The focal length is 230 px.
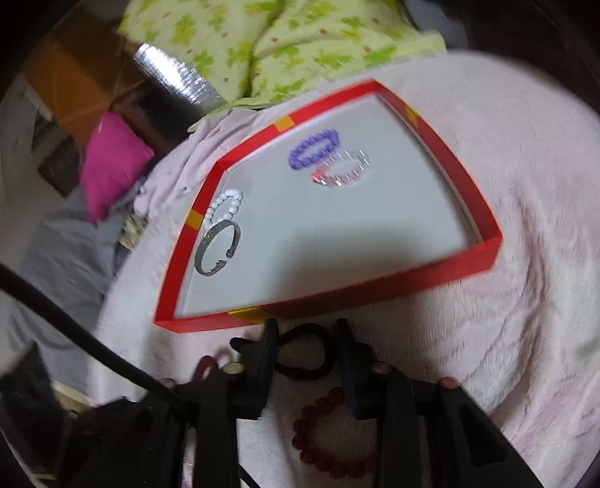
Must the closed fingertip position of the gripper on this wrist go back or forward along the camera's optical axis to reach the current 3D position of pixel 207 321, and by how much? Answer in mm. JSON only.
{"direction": "forward", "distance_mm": 22}

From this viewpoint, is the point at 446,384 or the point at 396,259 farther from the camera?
the point at 396,259

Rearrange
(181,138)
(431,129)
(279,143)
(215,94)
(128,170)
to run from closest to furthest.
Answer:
(431,129)
(279,143)
(128,170)
(215,94)
(181,138)

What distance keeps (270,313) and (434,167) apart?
5.94 inches

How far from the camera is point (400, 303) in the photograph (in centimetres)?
11.2

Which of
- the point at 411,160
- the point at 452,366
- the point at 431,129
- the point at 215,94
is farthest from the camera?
the point at 215,94

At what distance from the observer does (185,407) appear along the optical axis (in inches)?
2.27

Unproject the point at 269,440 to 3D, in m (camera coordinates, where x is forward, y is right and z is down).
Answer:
(0.107, -0.021, 0.105)

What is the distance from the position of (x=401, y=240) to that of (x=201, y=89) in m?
1.032

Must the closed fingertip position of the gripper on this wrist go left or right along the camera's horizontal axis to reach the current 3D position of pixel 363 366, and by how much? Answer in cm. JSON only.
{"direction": "right", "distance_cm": 2.1}

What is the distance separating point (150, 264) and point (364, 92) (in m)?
0.427

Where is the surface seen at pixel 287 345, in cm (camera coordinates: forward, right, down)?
(13.3, -1.0, 4.9)

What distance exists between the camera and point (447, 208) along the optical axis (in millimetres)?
120

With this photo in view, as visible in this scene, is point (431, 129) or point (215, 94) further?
point (215, 94)

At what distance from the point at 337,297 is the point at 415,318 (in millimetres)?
42

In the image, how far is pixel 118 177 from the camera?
573 millimetres

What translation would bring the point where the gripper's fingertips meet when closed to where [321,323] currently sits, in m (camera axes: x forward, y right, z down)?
(0.000, 0.009, -0.003)

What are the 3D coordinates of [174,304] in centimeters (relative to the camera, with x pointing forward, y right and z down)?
(20.5, -13.2, 4.1)

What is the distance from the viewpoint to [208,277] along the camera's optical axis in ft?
0.680

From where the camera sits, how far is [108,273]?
538 mm

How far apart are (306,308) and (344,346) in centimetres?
3.5

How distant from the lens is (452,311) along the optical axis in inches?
3.78

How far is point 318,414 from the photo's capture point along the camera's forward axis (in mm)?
101

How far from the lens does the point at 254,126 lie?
1.515 ft

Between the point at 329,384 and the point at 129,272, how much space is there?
1.725ft

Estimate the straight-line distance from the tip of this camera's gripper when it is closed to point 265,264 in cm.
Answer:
6.6
